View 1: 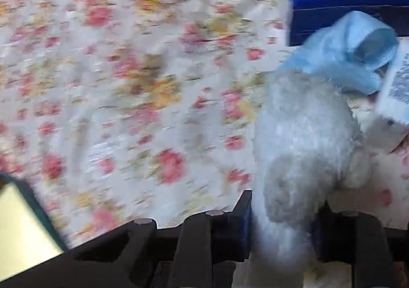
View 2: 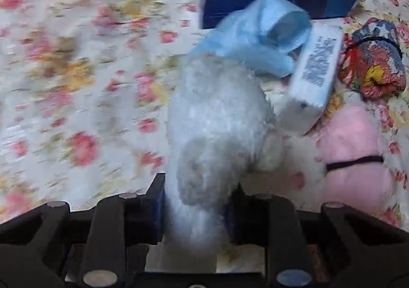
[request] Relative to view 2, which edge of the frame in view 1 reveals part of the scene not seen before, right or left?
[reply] left
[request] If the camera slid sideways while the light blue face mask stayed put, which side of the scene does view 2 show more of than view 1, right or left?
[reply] right
